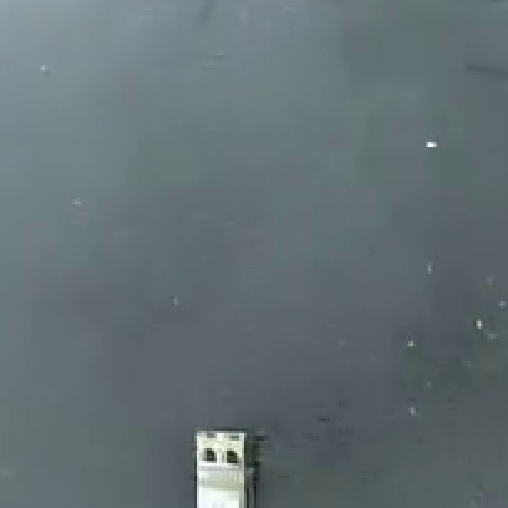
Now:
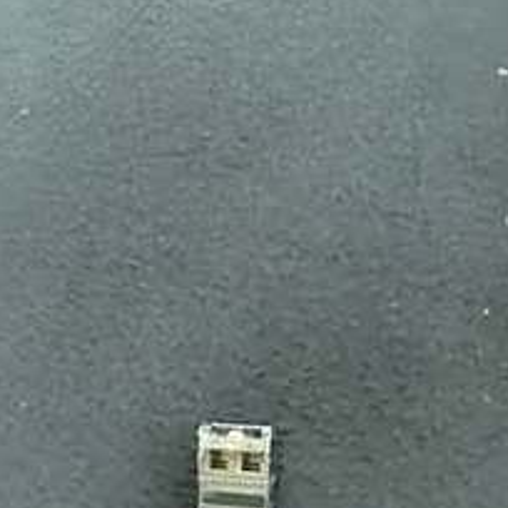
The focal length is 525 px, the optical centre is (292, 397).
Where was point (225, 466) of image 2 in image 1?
[215, 463]
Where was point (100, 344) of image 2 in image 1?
[124, 373]
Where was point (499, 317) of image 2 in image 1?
[422, 346]
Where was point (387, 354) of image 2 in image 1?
[332, 377]
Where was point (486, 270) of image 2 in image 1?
[412, 308]
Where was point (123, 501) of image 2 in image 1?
[138, 490]
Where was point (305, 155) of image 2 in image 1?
[271, 227]
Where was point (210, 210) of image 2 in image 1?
[202, 272]
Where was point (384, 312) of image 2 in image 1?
[330, 345]
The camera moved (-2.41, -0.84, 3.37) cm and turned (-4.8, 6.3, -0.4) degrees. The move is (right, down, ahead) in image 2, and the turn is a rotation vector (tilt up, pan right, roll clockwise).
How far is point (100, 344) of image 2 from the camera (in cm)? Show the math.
Same point in image 1: (124, 373)
Lens distortion: too large to triangulate
Estimated depth ~ 11.0 cm
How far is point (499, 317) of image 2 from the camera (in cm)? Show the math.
Same point in image 1: (422, 346)
Lens distortion: too large to triangulate
Estimated depth ~ 10.4 cm
